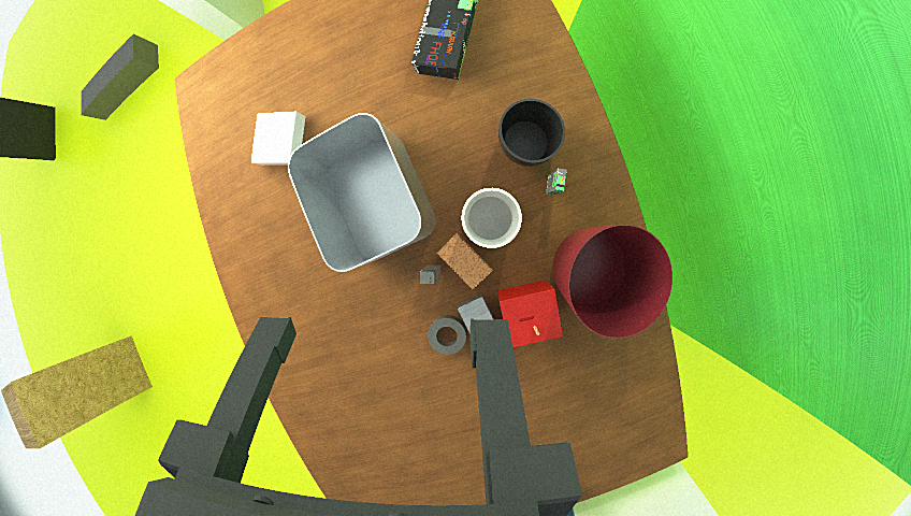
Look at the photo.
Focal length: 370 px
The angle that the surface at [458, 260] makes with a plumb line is 90 deg.
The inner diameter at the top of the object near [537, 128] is 3.2 inches.
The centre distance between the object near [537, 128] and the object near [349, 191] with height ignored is 9.4 inches.
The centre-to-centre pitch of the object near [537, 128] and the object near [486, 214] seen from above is 5.0 inches.
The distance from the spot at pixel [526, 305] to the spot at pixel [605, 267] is 6.1 inches.
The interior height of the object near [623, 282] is 5.6 inches.
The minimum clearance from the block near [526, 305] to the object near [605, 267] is 0.3 inches.
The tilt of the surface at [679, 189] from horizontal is 90 deg.
